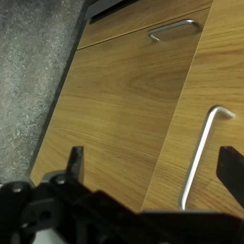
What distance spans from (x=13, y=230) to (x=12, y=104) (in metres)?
0.865

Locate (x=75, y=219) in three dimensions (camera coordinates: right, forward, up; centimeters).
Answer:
(-1.9, 9.7, -3.9)

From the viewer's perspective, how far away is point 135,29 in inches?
21.66

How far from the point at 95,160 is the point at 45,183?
37.9cm

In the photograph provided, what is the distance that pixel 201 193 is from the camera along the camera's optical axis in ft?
0.816

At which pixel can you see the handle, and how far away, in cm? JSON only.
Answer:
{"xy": [198, 152], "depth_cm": 23.8}

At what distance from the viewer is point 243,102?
0.248m

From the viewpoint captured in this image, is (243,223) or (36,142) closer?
(243,223)

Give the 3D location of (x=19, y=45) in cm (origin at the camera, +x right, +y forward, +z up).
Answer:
(-36.2, 85.0, 27.2)

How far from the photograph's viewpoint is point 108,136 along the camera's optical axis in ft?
1.586

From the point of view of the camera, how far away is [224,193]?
0.763 feet

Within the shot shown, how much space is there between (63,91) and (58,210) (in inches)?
28.53

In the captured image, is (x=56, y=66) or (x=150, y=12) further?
(x=56, y=66)

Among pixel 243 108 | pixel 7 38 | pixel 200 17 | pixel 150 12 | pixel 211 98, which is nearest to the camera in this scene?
pixel 243 108

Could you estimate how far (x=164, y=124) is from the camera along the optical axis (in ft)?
1.225

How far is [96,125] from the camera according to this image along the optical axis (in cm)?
53.6

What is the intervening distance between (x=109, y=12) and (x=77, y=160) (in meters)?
0.660

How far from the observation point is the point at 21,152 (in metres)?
0.901
